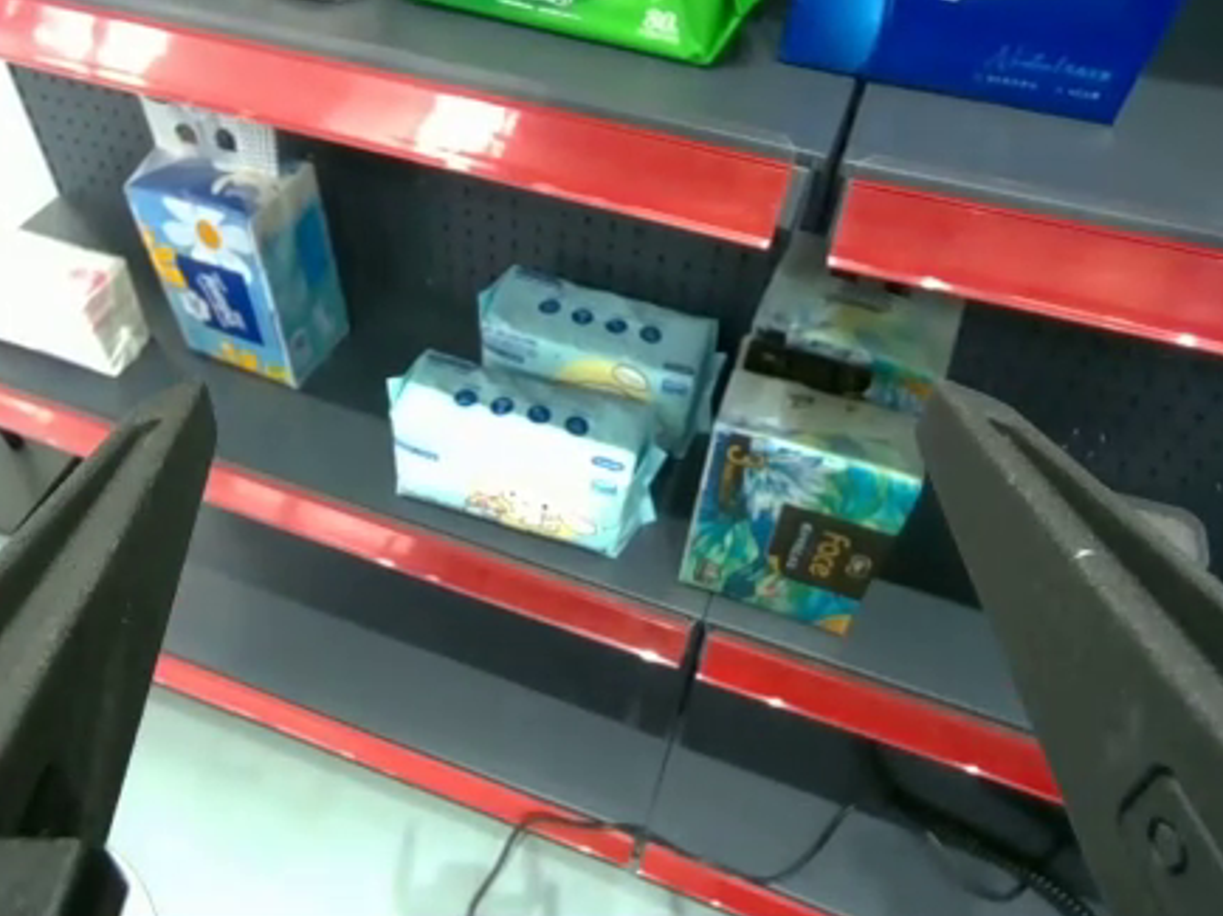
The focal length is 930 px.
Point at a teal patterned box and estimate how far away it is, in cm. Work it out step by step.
Position in the image: (815, 466)
Opposite edges: (710, 454), (905, 521)
Size in the image = √((905 - 710)² + (521 - 454)²) = 206 px
True size ≈ 12.7 cm
Depth = focal length × true size / size in the image = 930 × 12.7 / 206 = 57.3 cm
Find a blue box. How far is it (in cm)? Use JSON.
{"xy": [232, 224], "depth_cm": 72.8}
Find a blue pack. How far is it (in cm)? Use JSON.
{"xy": [1007, 15], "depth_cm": 40.8}
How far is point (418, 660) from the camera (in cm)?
106.3
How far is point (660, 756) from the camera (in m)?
0.99
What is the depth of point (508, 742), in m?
1.00
